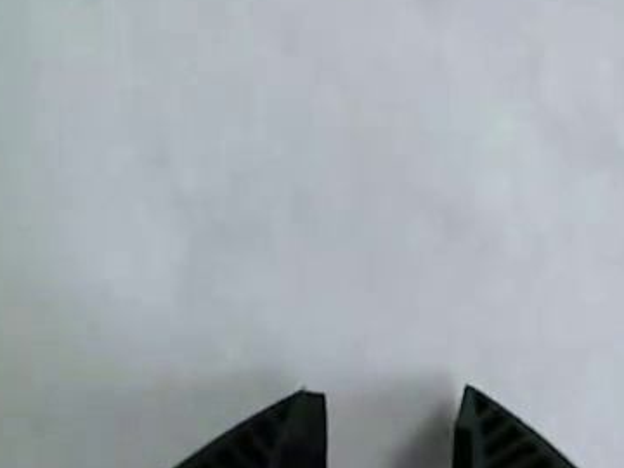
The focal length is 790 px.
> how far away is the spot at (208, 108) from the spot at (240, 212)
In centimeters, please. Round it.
About 2 centimeters
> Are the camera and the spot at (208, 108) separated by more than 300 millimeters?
No
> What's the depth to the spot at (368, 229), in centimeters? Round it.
About 15 centimeters
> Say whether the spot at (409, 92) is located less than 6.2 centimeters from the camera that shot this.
No
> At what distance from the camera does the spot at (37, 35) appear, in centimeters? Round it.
About 15 centimeters
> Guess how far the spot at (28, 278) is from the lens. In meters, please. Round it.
About 0.15 meters
